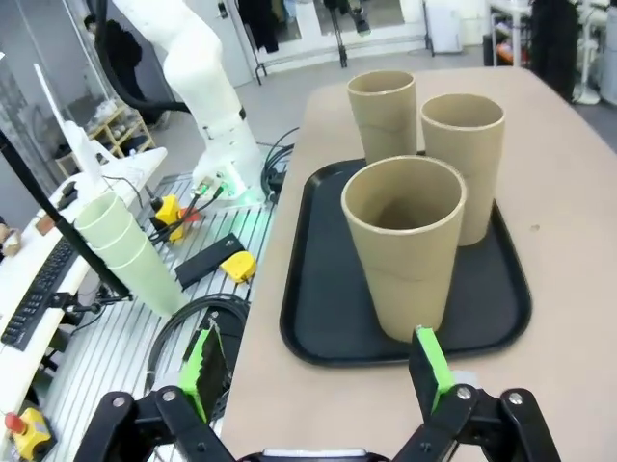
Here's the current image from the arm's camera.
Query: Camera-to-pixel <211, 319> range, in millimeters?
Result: 572
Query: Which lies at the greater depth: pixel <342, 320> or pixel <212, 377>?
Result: pixel <342, 320>
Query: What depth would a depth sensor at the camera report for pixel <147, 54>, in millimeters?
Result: 3822
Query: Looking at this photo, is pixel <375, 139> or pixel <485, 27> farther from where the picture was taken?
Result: pixel <485, 27>
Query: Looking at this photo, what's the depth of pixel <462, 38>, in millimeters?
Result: 3335
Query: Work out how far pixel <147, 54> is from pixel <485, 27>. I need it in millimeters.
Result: 4185
